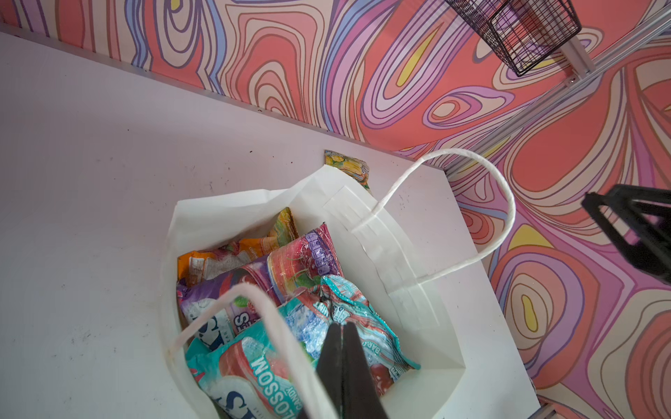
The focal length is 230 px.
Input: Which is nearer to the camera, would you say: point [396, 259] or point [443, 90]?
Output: point [396, 259]
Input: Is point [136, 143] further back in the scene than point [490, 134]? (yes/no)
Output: no
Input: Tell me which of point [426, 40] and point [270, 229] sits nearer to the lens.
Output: point [270, 229]
